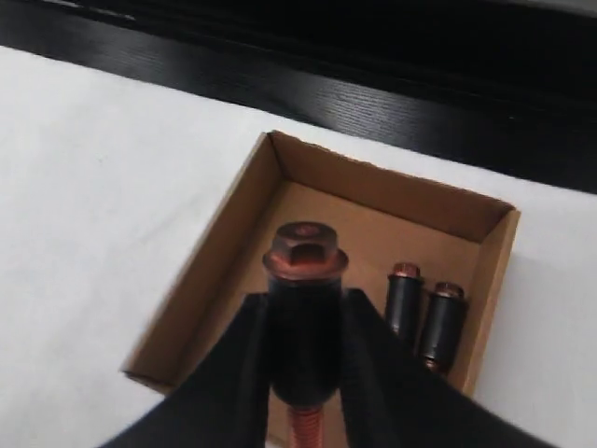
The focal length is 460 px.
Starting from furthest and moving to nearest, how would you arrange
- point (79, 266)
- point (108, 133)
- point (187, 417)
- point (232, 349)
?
point (108, 133), point (79, 266), point (232, 349), point (187, 417)

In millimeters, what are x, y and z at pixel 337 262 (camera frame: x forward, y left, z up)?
(108, -8, -14)

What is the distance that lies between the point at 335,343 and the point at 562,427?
7.99 inches

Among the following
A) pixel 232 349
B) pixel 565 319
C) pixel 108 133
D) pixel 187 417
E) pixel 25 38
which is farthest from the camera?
pixel 25 38

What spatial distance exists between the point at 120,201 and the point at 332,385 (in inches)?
11.48

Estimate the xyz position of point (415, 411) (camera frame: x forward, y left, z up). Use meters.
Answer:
(0.072, -0.018, -0.032)

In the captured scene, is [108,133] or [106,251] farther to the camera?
[108,133]

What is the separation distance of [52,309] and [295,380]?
270 millimetres

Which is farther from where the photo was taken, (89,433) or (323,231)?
(89,433)

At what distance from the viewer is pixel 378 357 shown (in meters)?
0.09

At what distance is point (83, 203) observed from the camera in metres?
0.36

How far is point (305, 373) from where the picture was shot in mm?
113

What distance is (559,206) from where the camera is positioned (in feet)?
1.03

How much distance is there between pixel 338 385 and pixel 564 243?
244 mm

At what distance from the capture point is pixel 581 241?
300mm

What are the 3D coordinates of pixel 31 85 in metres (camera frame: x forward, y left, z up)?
(0.459, 0.270, 0.118)

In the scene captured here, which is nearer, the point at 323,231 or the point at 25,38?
the point at 323,231

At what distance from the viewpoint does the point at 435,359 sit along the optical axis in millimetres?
271

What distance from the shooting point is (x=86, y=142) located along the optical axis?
0.40m

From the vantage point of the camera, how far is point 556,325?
27.2 cm

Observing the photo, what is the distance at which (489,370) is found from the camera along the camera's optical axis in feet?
0.87

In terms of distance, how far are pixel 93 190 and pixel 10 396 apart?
0.15 m
